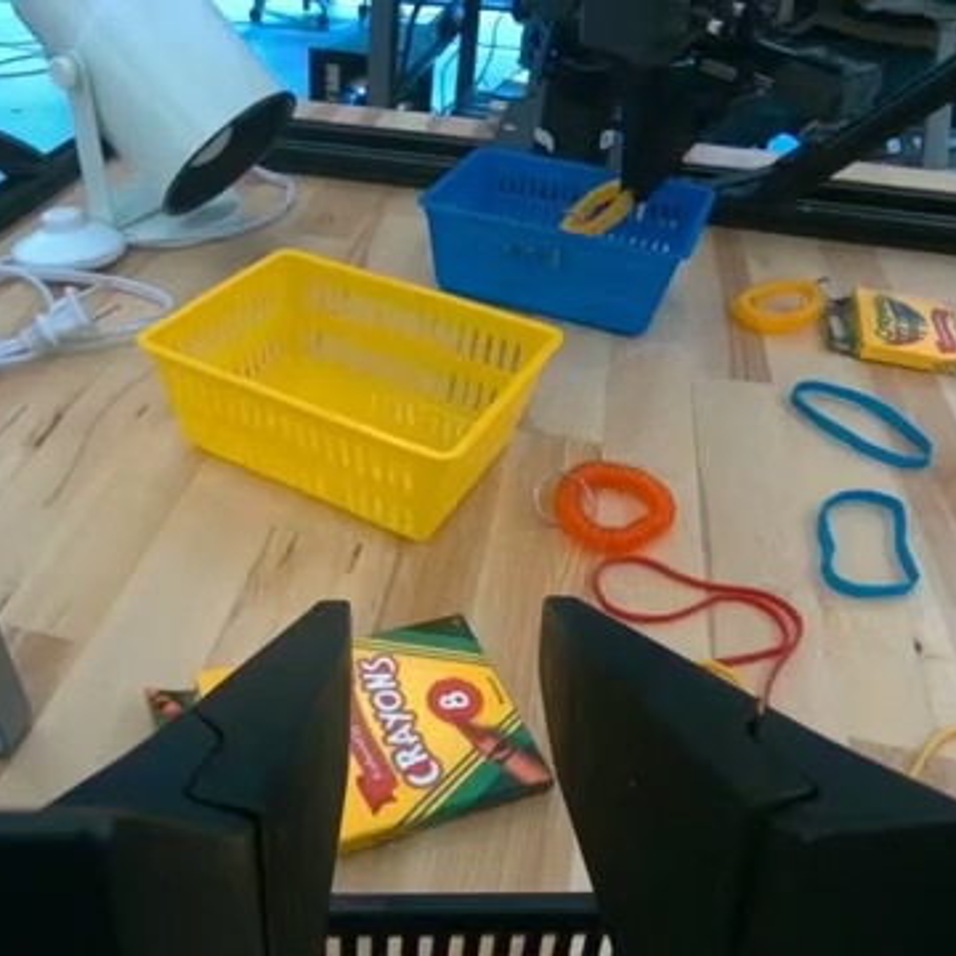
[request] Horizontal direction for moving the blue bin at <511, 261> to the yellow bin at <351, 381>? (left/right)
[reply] Left
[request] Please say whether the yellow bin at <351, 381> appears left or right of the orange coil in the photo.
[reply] Left
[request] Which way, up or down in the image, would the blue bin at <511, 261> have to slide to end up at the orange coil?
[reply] Down
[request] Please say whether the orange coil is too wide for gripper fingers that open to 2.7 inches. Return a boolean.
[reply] False
